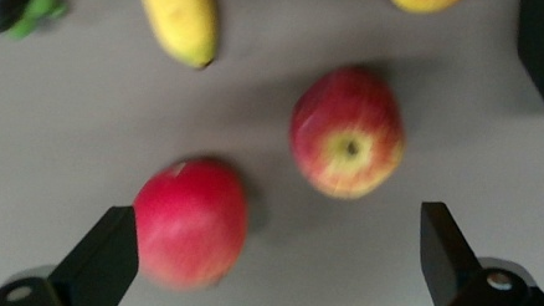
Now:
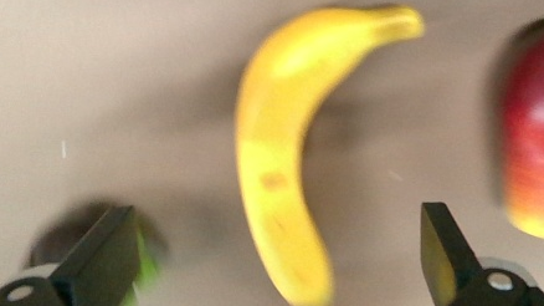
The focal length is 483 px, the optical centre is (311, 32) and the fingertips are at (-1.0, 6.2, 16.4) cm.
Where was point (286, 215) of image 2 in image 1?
out of view
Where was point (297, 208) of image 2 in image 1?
out of view
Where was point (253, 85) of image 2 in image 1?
out of view
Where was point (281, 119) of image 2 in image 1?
out of view
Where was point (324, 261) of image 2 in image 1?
[205, 2]
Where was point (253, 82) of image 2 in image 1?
out of view
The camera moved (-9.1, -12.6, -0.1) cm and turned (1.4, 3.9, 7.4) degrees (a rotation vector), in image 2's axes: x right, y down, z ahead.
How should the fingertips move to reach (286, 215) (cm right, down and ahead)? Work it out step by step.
In image 1: out of view, so can't triangulate
Depth ~ 25.2 cm
Right of the camera = (x - centre x) * depth / focal length = (286 - 311) * 25.2 / 483 = -1.3 cm
Down from the camera = (y - centre y) * depth / focal length = (215 - 32) * 25.2 / 483 = 9.5 cm
From the fingertips = (right, down, depth) - fingertips = (-1.3, 9.5, 25.2) - (-1.0, 6.2, 16.4) = (-0.3, 3.3, 8.8) cm
Between the fingers? no
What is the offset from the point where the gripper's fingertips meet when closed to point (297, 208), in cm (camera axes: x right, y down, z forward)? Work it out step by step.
In image 1: out of view, so can't triangulate
Depth ~ 25.4 cm
Right of the camera = (x - centre x) * depth / focal length = (297 - 311) * 25.4 / 483 = -0.7 cm
Down from the camera = (y - centre y) * depth / focal length = (208 - 32) * 25.4 / 483 = 9.3 cm
From the fingertips = (right, down, depth) - fingertips = (-0.7, 9.3, 25.4) - (-1.0, 6.2, 16.4) = (0.3, 3.1, 9.0) cm
Between the fingers? no
